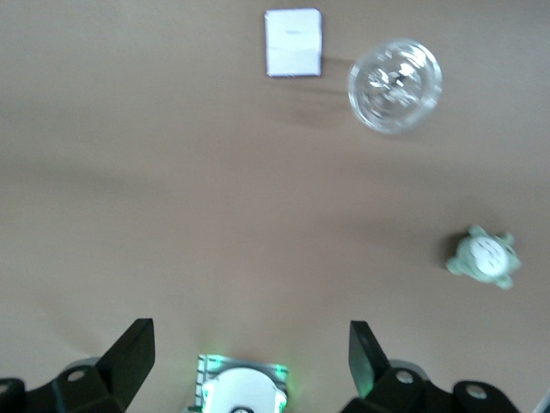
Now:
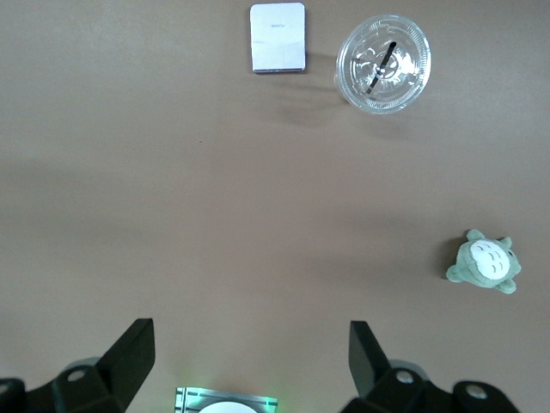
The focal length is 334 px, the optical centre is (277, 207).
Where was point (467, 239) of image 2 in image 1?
[468, 234]
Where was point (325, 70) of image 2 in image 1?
[338, 74]
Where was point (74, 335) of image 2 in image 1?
[108, 309]
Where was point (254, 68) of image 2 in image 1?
[270, 73]
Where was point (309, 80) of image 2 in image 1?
[323, 84]
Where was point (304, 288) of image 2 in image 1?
[314, 274]
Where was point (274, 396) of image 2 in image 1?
[285, 364]
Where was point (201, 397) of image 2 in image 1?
[220, 363]
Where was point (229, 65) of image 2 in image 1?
[245, 69]
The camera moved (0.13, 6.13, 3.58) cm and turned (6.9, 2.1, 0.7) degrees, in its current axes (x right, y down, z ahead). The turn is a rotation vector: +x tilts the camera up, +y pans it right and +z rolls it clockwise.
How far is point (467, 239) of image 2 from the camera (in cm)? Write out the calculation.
In image 1: (468, 234)
Lens distortion: small
Corrected for the turn = (468, 234) rotated by (-6.9, -2.1, -0.7) degrees = (456, 272)
Shift in y = 272 - 239 = 33 px
Pixels from centre = 272 - 207 = 65 px
Depth = (focal length · move down - pixels from centre · move ahead) / shift = (334 · 6.13 - 65 · 3.58) / 33 = (2047.42 - 232.7) / 33 = 1814.72 / 33 = 55.0 cm
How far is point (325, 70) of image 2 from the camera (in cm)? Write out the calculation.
In image 1: (338, 74)
Lens distortion: small
Corrected for the turn = (338, 74) rotated by (-6.9, -2.1, -0.7) degrees = (322, 119)
Shift in y = 119 - 70 = 49 px
Pixels from centre = 119 - 207 = -88 px
Depth = (focal length · move down - pixels from centre · move ahead) / shift = (334 · 6.13 - (-88) · 3.58) / 49 = (2047.42 - (-315.04)) / 49 = 2362.46 / 49 = 48.2 cm
